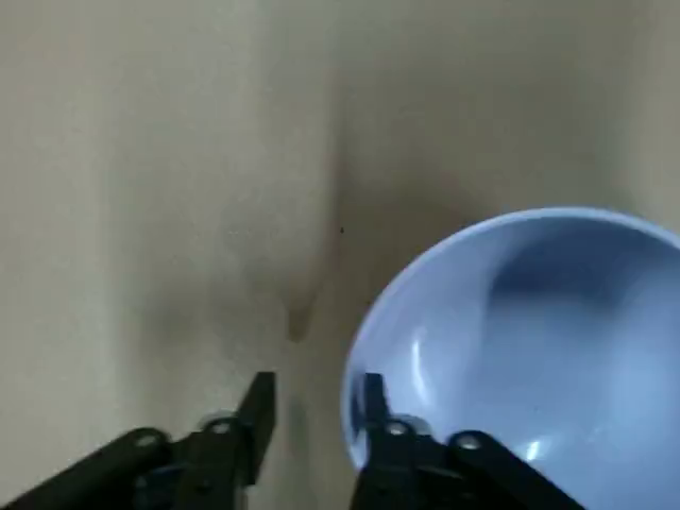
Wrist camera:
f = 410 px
**Can you tell if the surface at (83, 94) is more than 27 cm away from the camera? Return JSON.**
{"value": false}

**which is nearer, the surface at (643, 232) or the surface at (207, 254)
Return JSON.**
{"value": "surface at (643, 232)"}

**How far off is the surface at (536, 55) from whoever took this picture? Answer in cm. Return JSON.**
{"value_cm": 17.1}

**Distance from the surface at (53, 70) to the surface at (509, 419)? Answer in cm. Return JSON.**
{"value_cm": 23.5}

**Any idea how far the surface at (536, 55) is from the surface at (207, 254)? Answer in cm. Return JSON.**
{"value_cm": 16.3}

**Camera distance of the surface at (53, 70)? Answer in cm. Return JSON.**
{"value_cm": 16.8}

**How far into the scene is the surface at (509, 419), counting from the camera? Answer in cm. Return JSON.**
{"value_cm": 16.7}

**Find the distance between the surface at (32, 21) and the surface at (83, 94). Answer in cm. Return JSON.**
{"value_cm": 3.2}

